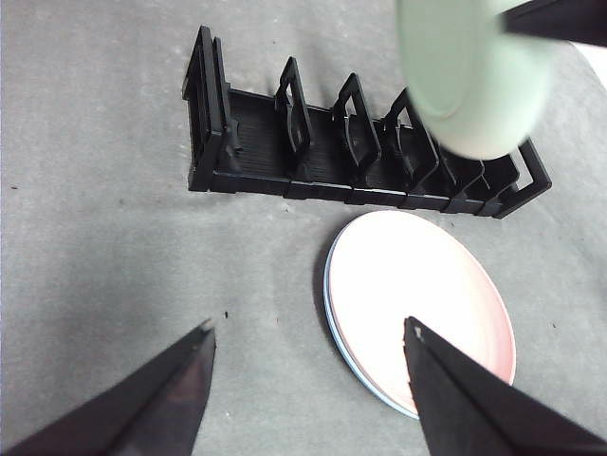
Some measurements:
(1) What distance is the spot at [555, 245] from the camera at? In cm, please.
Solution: 58.2 cm.
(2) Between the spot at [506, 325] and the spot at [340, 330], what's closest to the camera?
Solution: The spot at [340, 330].
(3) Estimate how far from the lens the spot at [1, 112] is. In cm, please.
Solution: 33.7 cm.
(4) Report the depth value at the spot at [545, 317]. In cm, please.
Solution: 50.4 cm.
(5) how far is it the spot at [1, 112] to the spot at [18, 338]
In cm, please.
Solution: 18.2 cm.
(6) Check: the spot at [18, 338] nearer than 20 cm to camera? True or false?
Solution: False.
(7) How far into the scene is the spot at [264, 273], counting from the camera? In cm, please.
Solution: 37.0 cm.
